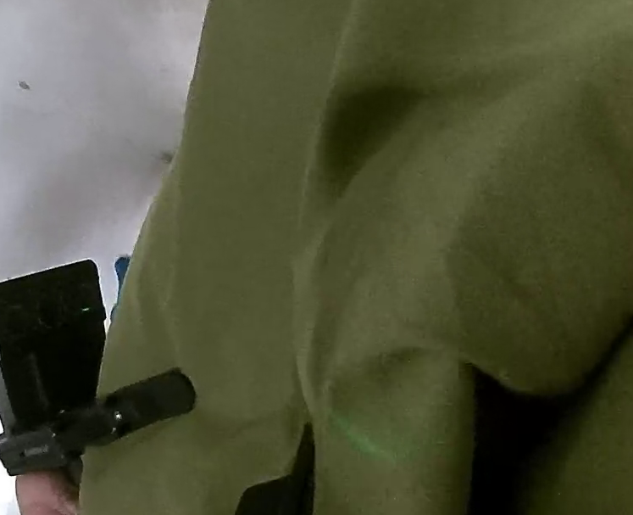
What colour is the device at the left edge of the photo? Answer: The device is black.
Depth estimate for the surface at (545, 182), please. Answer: around 2.6 inches
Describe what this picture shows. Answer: A large piece of olive-green fabric with soft folds fills most of the view, with a black device and part of a hand at the lower left.
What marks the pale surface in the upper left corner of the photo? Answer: A small dark spot
